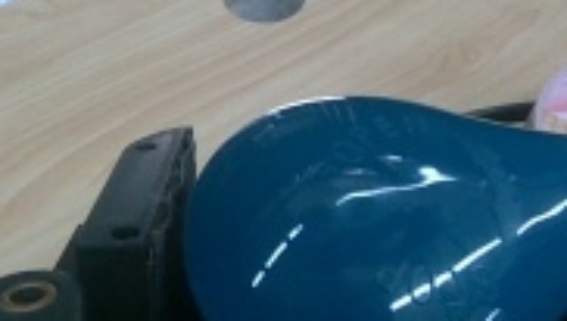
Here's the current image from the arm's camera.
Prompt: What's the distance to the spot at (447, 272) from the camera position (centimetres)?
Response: 7 centimetres

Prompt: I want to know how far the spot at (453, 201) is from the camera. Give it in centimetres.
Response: 7 centimetres

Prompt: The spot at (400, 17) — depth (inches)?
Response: 16 inches

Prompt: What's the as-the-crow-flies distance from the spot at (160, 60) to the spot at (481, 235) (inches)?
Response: 13 inches

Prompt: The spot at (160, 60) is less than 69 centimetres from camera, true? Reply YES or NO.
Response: YES

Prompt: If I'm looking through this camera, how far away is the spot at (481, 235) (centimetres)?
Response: 7 centimetres

